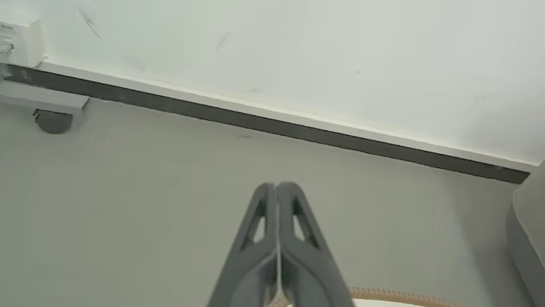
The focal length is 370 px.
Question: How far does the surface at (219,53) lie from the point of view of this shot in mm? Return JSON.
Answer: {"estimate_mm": 749}

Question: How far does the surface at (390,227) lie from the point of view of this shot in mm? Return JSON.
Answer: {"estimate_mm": 724}

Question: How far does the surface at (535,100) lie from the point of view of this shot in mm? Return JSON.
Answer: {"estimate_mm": 774}

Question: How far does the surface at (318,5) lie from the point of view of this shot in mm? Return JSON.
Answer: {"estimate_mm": 680}

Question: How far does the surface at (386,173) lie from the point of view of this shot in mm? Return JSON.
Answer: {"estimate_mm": 843}

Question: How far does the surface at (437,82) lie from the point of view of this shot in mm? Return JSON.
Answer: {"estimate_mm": 761}

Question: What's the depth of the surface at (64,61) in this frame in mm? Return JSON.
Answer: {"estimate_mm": 775}

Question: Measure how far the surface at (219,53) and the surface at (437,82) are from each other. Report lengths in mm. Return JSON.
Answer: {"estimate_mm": 452}

